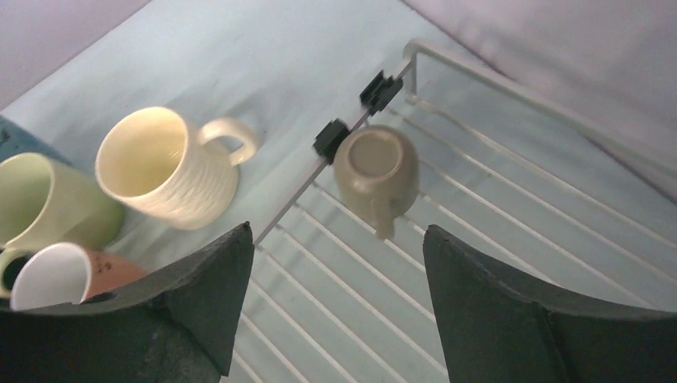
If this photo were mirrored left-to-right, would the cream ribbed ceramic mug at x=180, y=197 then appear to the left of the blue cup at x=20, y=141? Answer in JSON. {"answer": "yes"}
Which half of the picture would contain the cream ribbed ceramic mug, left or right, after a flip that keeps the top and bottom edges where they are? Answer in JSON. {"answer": "right"}
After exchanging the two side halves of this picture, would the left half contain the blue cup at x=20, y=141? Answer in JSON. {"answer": "no"}
